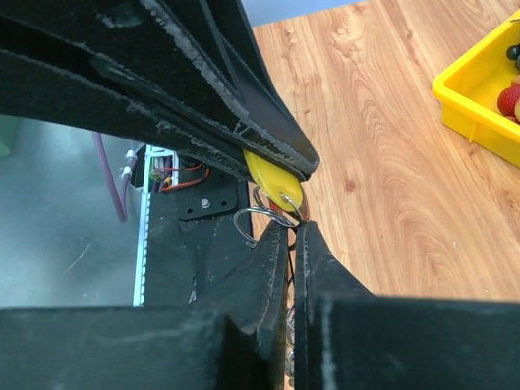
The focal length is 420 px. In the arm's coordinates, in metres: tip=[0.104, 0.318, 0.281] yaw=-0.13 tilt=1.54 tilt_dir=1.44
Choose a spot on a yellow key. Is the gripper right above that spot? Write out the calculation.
Yellow key: at (274, 182)
Spot straight below the gripper: (273, 231)
Error right in the image ≈ 0.005 m
Error up in the image ≈ -0.003 m
Image right, in the arm's axes = (cos(yaw), sin(yaw)) = (cos(-0.13), sin(-0.13)) = (0.992, -0.130)
Image up, in the arm's axes = (-sin(yaw), cos(yaw)) = (0.130, 0.992)
Move = error right × image right + error up × image up = 0.005 × (0.992, -0.130) + (-0.003) × (0.130, 0.992) = (0.005, -0.004) m
Target = tip + move = (0.104, 0.318) + (0.005, -0.004) = (0.109, 0.314) m
Length of the move = √(0.005² + (-0.004)²) = 0.006 m
Lined up (within 0.02 m)? 0.006 < 0.02, so yes
